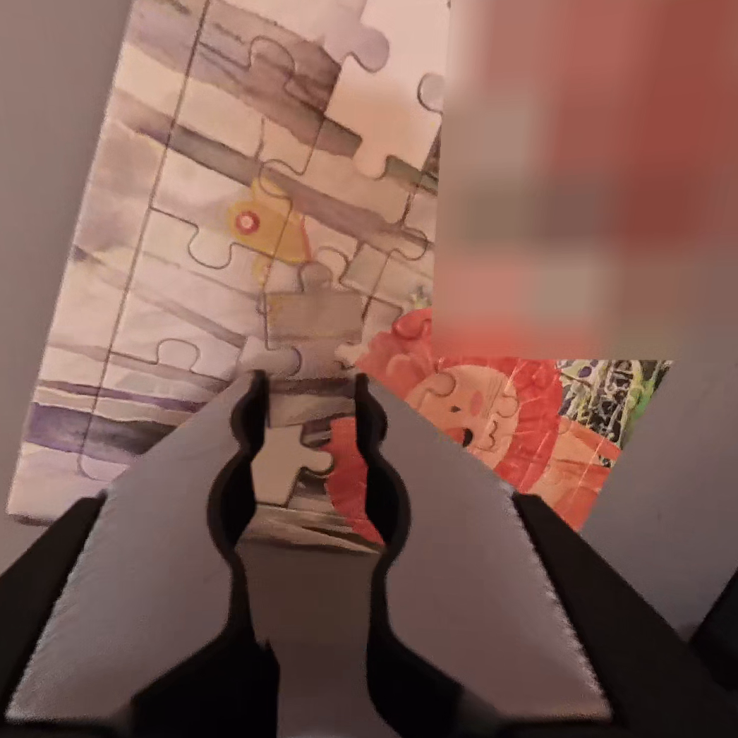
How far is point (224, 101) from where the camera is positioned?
0.423 feet

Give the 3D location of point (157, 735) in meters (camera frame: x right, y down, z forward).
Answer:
(-0.023, 0.039, 0.054)

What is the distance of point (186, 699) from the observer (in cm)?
6.1

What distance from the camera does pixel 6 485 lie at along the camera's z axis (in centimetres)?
12.9

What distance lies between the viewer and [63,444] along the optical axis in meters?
0.133

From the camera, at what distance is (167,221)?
0.130m

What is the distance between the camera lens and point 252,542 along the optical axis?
0.170m

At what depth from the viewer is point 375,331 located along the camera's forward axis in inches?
6.59

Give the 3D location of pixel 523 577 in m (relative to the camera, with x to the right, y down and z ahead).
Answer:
(0.021, 0.030, 0.079)

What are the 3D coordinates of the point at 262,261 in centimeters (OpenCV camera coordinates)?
(-2.8, -2.6, 14.4)

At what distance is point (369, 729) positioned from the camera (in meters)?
0.231

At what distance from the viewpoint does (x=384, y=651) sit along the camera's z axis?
7.0cm
